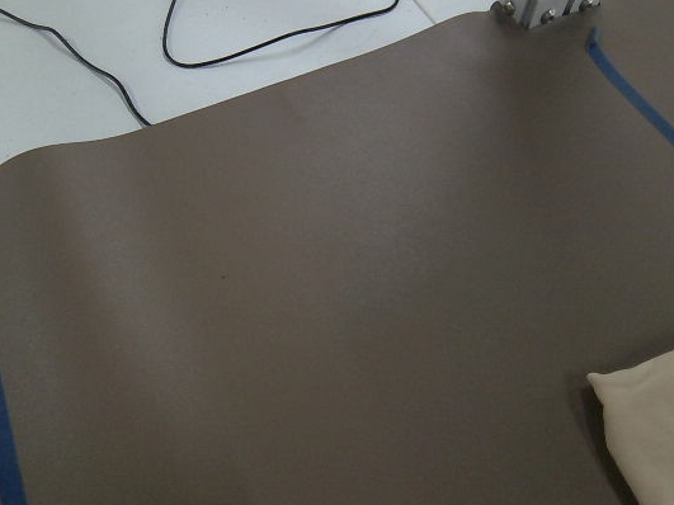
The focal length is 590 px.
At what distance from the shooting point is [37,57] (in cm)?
53.3

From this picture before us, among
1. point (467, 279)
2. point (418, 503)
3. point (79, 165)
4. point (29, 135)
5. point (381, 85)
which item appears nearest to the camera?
point (418, 503)

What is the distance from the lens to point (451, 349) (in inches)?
11.27

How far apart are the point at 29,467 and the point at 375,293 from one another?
6.98 inches

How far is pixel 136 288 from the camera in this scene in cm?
29.9

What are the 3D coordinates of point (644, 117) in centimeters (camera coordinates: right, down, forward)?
(18.7, -8.3, 36.9)

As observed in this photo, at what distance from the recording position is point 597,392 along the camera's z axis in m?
0.276

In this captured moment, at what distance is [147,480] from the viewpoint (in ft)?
0.827

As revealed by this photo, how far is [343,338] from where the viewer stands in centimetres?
28.8

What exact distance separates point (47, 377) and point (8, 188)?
0.398 ft

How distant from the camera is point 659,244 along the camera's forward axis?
322 mm

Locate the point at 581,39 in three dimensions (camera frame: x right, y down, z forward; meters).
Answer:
(0.164, -0.143, 0.403)

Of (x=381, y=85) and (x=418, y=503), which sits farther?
(x=381, y=85)

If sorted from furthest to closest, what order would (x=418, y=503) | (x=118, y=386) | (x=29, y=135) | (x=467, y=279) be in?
1. (x=29, y=135)
2. (x=467, y=279)
3. (x=118, y=386)
4. (x=418, y=503)

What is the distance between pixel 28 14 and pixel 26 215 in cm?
34.9

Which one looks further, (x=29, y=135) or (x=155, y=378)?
(x=29, y=135)

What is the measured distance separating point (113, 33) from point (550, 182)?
1.410ft

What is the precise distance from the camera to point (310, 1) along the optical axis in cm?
58.5

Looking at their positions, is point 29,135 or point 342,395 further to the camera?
point 29,135

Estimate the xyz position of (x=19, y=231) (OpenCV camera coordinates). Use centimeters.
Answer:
(-17.3, -1.1, 31.4)

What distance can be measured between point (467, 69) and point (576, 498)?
0.852 feet

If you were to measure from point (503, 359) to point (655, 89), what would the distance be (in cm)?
22.0

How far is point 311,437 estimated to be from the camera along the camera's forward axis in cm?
26.3
